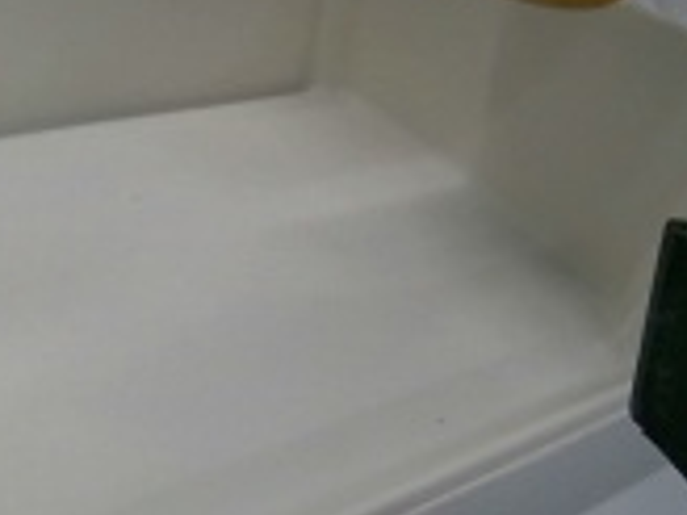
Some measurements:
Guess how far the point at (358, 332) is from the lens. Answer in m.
Approximately 0.264 m.

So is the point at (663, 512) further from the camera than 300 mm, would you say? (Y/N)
N.

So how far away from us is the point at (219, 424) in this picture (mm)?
Maybe 222 mm.

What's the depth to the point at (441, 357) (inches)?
Maybe 10.4 in.

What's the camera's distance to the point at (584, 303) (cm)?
Its depth is about 30.1 cm.

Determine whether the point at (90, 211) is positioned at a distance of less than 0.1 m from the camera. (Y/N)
N.

